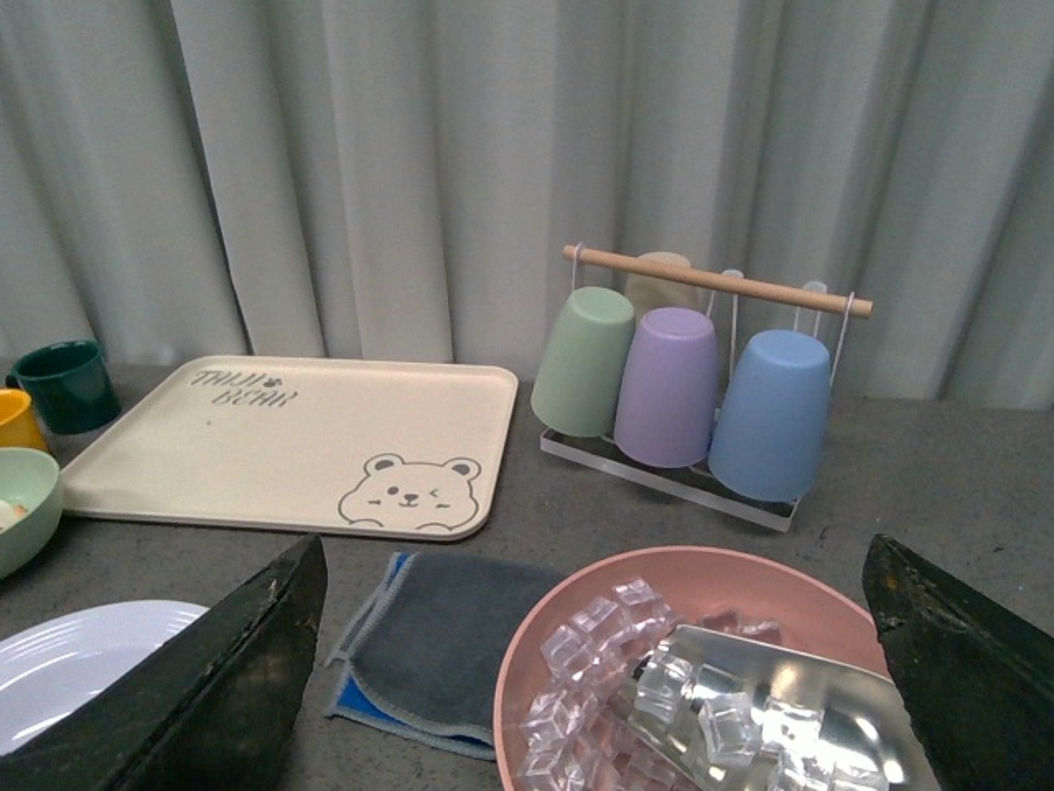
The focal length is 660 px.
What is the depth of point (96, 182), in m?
0.67
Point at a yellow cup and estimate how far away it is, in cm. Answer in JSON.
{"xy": [20, 432], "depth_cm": 56.4}
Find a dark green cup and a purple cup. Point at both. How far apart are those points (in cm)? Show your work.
Dark green cup: pixel (63, 378), depth ≈ 62.3 cm
Purple cup: pixel (667, 396), depth ≈ 47.8 cm
Difference in the image plane ≈ 54.8 cm
Depth difference = 62.3 − 47.8 = 14.5 cm
Total distance = √(difference in the image plane² + depth difference²) = √(54.8² + 14.5²) = 56.7 cm
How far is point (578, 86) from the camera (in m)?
0.57
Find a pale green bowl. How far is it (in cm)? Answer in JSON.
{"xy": [30, 482], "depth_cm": 52.4}
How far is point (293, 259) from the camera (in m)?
0.69
